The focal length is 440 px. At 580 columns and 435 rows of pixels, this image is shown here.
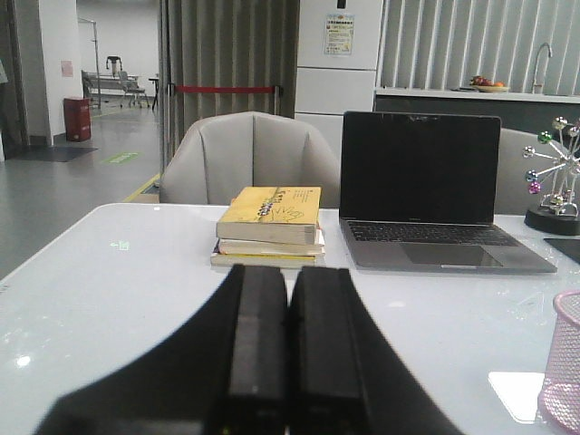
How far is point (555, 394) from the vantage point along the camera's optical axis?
37.3cm

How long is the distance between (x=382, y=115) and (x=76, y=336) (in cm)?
61.0

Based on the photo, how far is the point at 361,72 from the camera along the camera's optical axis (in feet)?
10.371

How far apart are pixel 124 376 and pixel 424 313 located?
52.3 cm

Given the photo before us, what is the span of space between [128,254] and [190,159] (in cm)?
47.9

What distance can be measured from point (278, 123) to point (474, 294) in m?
0.752

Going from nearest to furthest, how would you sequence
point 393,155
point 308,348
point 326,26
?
point 308,348 → point 393,155 → point 326,26

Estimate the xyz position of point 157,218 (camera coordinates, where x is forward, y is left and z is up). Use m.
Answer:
(0.836, 0.251, -0.040)

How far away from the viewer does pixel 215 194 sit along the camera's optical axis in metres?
1.165

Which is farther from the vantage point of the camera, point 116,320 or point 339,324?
point 116,320

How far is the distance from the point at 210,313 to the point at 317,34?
324.6 centimetres

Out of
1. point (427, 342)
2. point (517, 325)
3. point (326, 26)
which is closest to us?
point (427, 342)

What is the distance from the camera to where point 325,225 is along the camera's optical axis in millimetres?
834

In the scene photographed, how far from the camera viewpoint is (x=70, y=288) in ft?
1.861

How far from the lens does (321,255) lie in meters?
0.653

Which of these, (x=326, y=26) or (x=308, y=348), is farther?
(x=326, y=26)

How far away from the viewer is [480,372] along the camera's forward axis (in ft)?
1.439

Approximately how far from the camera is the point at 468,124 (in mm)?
835

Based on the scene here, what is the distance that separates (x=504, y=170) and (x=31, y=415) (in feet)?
3.459

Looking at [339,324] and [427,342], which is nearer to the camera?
[339,324]

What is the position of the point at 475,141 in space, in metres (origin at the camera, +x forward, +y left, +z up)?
(0.841, -0.347, 0.104)

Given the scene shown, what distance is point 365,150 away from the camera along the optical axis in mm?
834

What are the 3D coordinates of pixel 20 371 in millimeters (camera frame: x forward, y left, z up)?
(413, 250, -161)
